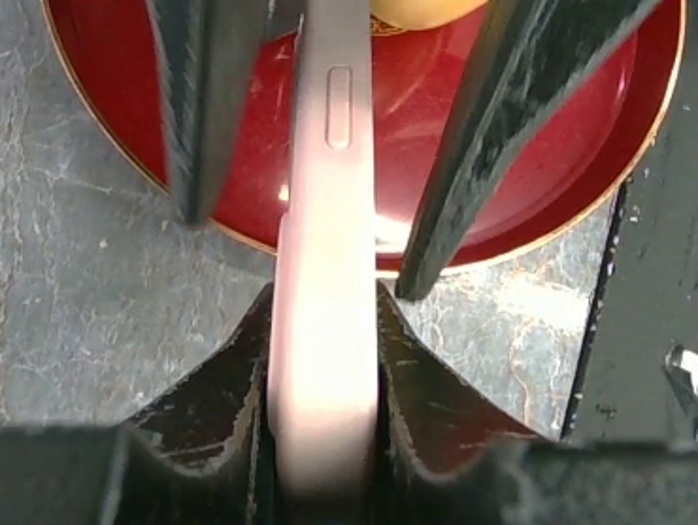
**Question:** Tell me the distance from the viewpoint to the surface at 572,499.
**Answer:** ~3.4 cm

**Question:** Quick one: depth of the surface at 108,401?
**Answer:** ~30.1 cm

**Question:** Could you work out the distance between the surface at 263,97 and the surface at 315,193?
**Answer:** ~23.3 cm

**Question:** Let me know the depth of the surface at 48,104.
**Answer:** ~30.8 cm

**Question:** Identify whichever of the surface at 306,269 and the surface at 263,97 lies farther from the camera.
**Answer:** the surface at 263,97

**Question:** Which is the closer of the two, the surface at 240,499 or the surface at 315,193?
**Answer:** the surface at 240,499

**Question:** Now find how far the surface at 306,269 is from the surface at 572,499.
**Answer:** ~6.4 cm

